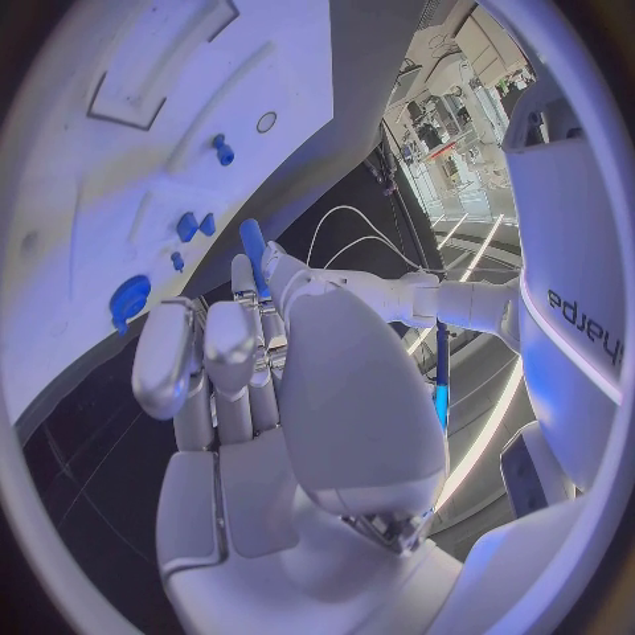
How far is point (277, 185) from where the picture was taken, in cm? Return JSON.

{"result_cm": 29.1}

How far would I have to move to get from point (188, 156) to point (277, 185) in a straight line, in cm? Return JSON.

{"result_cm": 21.3}

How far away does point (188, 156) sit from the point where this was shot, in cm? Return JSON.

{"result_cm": 10.2}

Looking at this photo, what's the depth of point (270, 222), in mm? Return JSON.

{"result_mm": 447}

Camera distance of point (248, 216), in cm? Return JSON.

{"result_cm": 31.2}

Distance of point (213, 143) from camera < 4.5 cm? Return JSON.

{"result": false}

